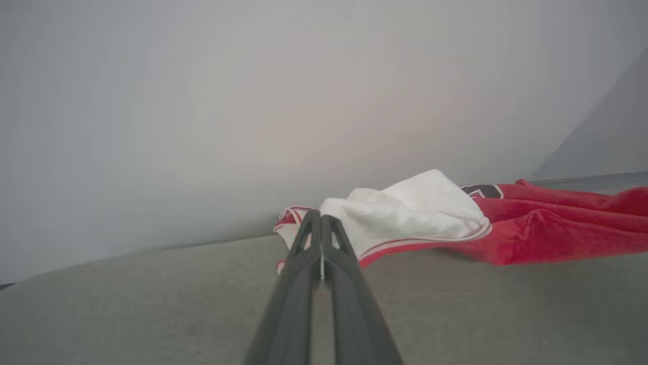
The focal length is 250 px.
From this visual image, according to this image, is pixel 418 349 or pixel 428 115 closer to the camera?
pixel 418 349

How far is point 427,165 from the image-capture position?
0.432 meters

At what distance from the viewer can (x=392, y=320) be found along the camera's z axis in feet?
0.690

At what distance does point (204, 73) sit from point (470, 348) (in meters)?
0.356

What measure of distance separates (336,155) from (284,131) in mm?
93

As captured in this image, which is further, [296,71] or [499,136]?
[499,136]

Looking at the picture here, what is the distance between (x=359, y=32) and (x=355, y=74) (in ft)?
0.146

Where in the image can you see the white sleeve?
(414, 208)

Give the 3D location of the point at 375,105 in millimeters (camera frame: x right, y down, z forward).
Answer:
(69, -91, 322)

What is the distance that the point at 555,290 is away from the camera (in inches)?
9.05

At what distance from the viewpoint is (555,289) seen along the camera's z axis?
23.1 cm

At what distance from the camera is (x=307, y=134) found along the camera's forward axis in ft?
1.133

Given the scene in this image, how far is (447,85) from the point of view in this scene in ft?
1.027

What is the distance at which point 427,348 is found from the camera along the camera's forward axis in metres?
0.196

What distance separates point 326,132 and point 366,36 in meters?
0.131

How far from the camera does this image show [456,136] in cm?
38.6

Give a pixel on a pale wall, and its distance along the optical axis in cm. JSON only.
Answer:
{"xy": [202, 101], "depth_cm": 28.3}

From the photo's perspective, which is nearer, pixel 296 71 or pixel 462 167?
pixel 296 71

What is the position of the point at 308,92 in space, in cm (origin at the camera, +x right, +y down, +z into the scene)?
(-1.7, -9.9, 29.5)
